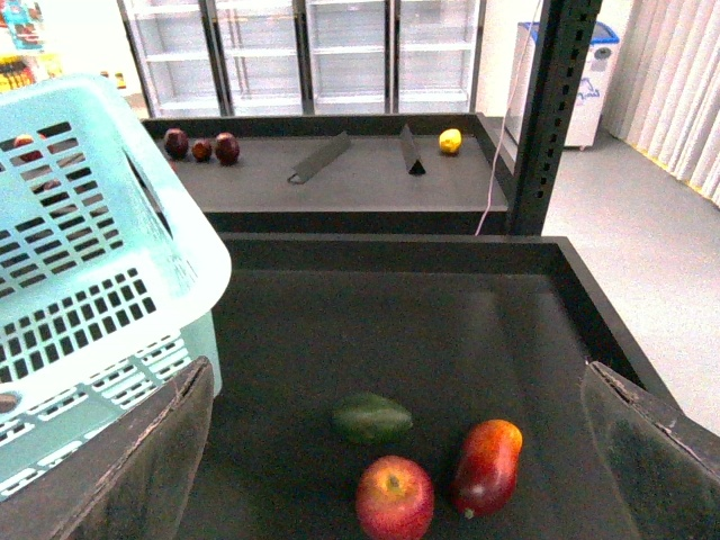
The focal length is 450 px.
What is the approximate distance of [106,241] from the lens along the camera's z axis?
0.466m

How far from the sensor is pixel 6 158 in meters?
0.377

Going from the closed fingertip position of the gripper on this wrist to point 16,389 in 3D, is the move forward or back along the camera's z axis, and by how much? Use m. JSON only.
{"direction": "forward", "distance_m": 0.106}

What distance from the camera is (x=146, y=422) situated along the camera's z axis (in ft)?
0.248

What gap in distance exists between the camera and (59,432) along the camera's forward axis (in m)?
0.269

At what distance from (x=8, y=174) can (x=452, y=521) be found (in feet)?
1.749

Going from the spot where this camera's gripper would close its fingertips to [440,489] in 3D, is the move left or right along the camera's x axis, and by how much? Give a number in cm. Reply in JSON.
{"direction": "right", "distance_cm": 8.0}

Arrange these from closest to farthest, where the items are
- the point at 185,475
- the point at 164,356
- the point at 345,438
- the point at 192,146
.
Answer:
the point at 185,475
the point at 164,356
the point at 345,438
the point at 192,146

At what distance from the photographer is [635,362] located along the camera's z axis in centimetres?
57.8

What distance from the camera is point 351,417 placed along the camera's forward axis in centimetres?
53.5

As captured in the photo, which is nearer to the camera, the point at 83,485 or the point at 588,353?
the point at 83,485

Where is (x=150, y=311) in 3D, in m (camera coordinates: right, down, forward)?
(-0.217, 0.037, 0.461)

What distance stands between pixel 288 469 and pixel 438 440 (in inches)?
7.13

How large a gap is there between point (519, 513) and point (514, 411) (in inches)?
5.54

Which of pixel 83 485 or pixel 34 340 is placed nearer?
pixel 83 485

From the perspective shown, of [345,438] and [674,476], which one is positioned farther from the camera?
[345,438]

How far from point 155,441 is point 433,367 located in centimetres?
60.5

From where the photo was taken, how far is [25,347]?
1.442 ft

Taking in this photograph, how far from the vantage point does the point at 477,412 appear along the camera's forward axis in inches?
22.86

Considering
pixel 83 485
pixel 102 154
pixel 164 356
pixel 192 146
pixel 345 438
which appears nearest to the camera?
pixel 83 485

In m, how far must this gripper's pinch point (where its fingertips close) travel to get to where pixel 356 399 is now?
0.472

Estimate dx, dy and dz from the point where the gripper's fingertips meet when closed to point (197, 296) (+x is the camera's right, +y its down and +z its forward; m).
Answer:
(-0.097, -0.011, 0.143)

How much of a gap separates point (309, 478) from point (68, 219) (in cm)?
37.1

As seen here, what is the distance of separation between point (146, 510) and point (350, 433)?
0.484 m

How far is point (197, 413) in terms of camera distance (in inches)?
3.52

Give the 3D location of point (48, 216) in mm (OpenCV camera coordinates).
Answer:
(-296, -56, 422)

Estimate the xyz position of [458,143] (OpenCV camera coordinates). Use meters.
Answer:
(0.299, -0.403, 1.366)
